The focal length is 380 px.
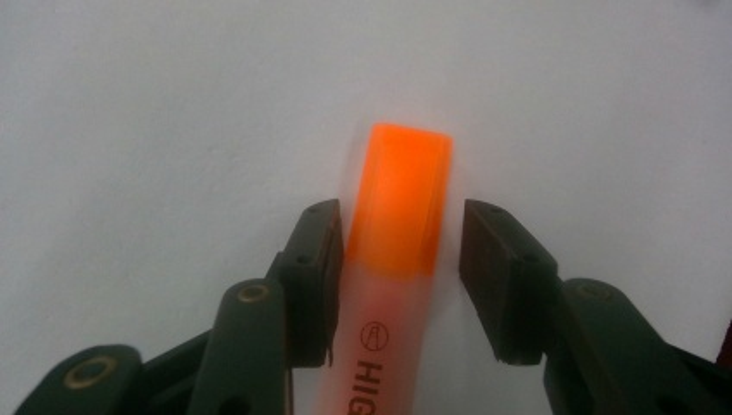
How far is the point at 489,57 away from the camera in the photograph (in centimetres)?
12.5

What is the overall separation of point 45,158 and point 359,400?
12.1cm

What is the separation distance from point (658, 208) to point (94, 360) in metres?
0.150

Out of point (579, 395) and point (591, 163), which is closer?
point (579, 395)

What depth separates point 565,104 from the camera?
0.405 feet

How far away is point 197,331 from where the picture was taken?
108mm

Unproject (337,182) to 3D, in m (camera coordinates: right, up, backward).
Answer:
(-0.009, 0.008, -0.117)

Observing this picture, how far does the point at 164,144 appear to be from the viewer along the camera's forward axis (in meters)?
0.117

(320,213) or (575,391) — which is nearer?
(575,391)

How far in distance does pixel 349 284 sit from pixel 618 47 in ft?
0.400

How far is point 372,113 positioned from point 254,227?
0.169 ft

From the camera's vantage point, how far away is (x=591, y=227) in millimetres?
117

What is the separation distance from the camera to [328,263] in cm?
7.8

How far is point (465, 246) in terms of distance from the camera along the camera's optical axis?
0.312ft

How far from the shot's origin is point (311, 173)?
0.384 ft

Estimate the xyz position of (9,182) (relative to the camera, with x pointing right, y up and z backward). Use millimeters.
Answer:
(-109, 8, -114)

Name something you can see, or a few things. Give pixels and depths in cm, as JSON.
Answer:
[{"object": "orange highlighter", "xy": [399, 215], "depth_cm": 10.9}]
